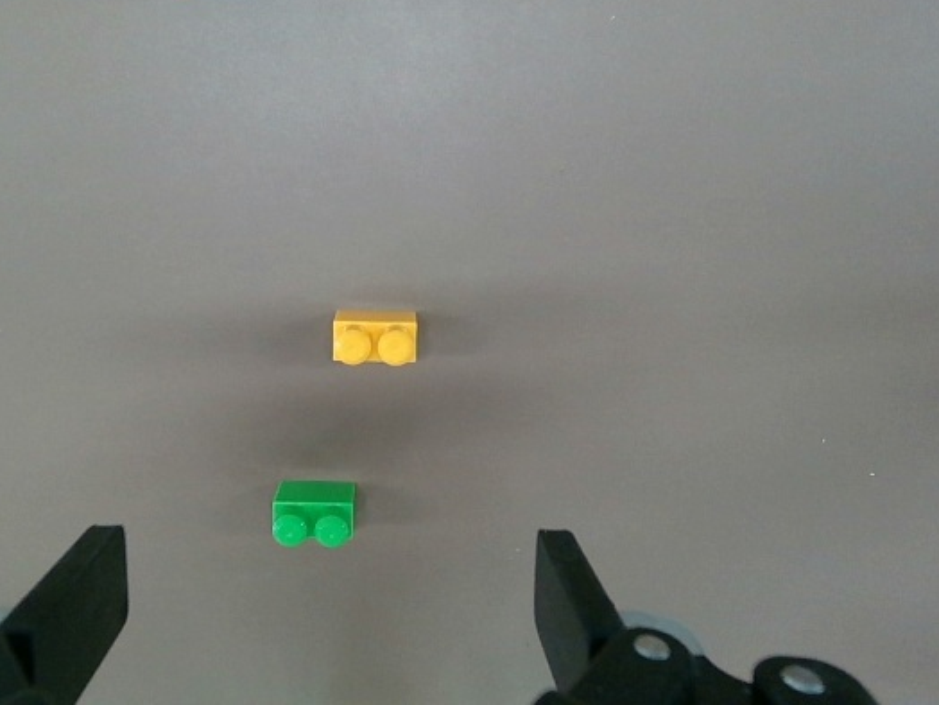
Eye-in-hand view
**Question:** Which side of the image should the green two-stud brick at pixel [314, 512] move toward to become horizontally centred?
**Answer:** right

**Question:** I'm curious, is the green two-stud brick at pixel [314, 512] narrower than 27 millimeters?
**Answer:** no

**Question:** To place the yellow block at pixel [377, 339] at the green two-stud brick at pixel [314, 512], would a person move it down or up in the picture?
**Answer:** down

